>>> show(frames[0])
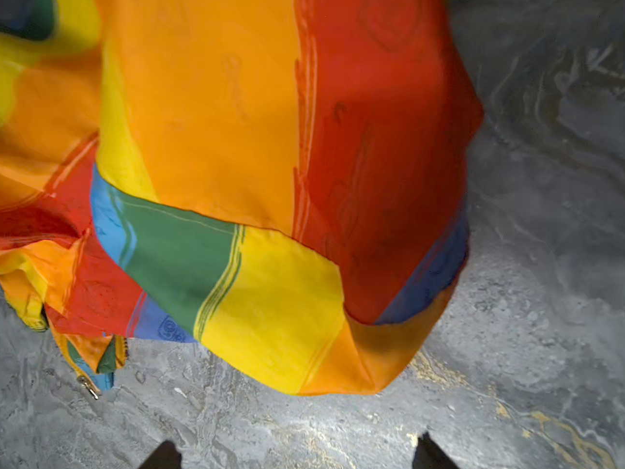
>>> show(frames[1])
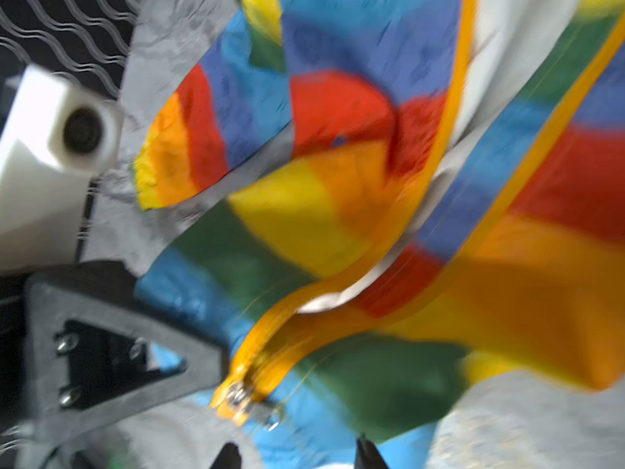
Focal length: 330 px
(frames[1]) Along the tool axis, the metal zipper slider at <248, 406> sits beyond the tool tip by 36 mm.
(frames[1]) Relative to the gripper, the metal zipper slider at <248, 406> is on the left.
